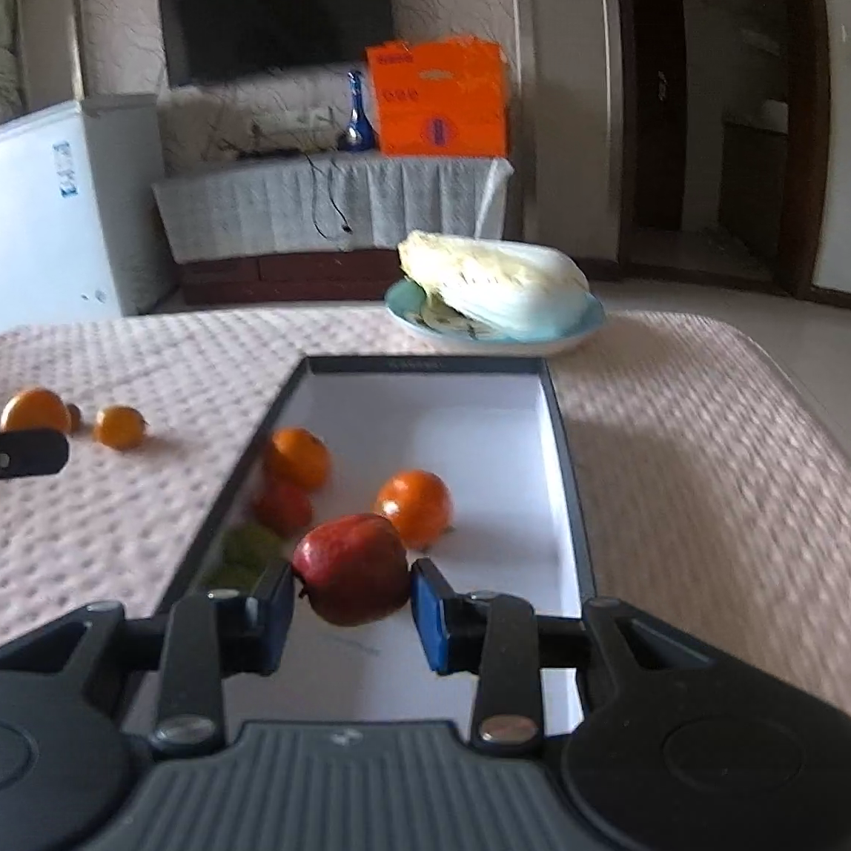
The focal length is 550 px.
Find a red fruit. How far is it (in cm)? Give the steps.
Pixel: (350, 564)
Edges: (304, 592), (404, 547)
Span in the image = √((404 − 304)² + (592 − 547)²) = 110 px
True span ≈ 2.7 cm
Distance = focal length × true span / span in the image = 550 × 2.7 / 110 = 13.5 cm
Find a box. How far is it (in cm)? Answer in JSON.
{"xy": [441, 93], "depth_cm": 141.2}
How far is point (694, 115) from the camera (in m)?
2.385
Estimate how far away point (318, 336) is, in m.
0.520
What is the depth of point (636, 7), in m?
2.093
